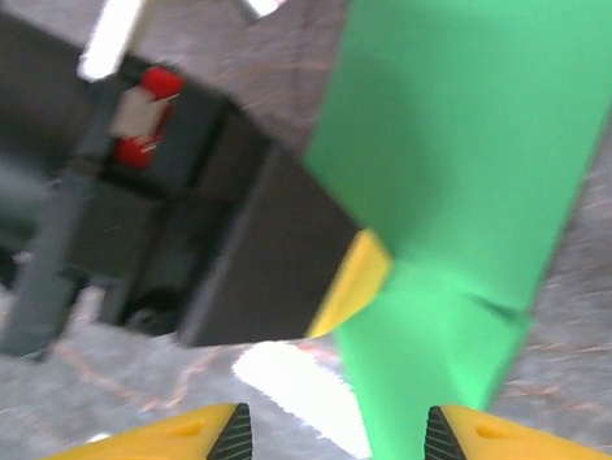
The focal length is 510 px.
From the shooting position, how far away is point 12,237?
122mm

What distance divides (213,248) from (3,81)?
0.059 m

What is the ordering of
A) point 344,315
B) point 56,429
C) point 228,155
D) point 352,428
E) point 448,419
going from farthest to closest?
point 56,429, point 352,428, point 344,315, point 228,155, point 448,419

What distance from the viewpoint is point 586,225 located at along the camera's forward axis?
5.79 inches

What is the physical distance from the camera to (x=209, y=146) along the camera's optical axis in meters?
0.121

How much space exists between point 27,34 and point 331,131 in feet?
0.334

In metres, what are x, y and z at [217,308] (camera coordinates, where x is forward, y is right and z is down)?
(0.132, -0.023, 0.020)

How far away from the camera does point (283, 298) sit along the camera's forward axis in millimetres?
138

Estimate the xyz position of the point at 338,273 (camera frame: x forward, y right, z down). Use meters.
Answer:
(0.142, 0.009, 0.012)

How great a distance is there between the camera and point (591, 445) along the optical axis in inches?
5.65

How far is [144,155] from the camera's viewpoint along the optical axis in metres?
0.105

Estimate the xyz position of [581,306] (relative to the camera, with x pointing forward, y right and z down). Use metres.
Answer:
(0.147, 0.083, 0.023)

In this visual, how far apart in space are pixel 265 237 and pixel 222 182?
17mm

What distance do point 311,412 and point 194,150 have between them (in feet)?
0.398

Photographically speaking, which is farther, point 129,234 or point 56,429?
point 56,429

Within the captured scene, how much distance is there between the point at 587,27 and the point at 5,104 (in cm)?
15.8

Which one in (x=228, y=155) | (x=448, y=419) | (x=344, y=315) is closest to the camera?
(x=448, y=419)

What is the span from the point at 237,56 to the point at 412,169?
9.2cm

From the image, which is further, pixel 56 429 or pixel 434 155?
pixel 56 429

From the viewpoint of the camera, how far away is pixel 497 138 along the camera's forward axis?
0.161m

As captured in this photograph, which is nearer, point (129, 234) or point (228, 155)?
point (129, 234)

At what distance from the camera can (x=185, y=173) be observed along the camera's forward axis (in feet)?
0.350

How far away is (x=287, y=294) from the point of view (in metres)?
0.138
